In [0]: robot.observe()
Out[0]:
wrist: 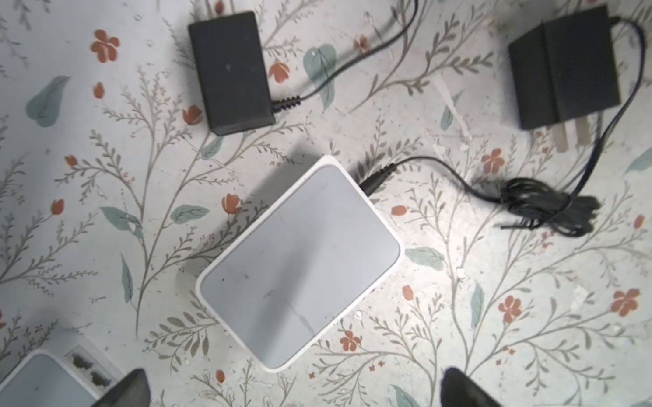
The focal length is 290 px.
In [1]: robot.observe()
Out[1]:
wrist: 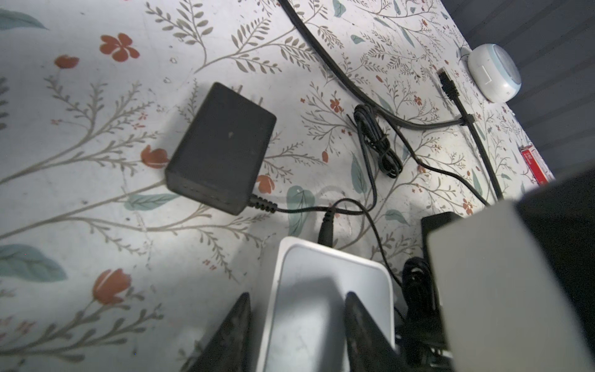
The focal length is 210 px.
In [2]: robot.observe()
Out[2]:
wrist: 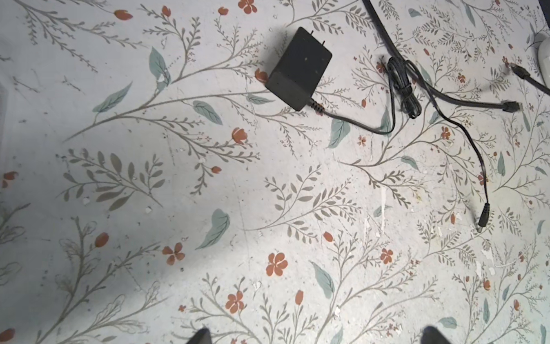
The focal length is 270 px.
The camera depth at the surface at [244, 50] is 23.3cm.
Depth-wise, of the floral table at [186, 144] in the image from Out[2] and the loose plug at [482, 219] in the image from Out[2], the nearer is the floral table.
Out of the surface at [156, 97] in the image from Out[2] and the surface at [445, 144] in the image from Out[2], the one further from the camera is the surface at [445, 144] in the image from Out[2].
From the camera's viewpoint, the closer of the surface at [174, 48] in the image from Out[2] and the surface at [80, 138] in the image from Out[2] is the surface at [80, 138] in the image from Out[2].
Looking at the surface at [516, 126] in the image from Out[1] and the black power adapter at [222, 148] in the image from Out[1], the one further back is the surface at [516, 126] in the image from Out[1].
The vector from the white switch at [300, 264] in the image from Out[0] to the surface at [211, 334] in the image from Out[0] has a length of 7.7cm.
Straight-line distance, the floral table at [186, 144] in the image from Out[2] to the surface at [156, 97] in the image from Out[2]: 3.5cm.
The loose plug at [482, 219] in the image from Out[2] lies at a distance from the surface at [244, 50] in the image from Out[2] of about 29.2cm.
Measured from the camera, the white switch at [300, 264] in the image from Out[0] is 15.9cm away.
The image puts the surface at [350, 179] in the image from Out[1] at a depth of 15.7cm.
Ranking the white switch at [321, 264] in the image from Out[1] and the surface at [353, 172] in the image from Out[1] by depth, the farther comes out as the surface at [353, 172] in the image from Out[1].
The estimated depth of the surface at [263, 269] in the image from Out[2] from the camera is 19.7cm.
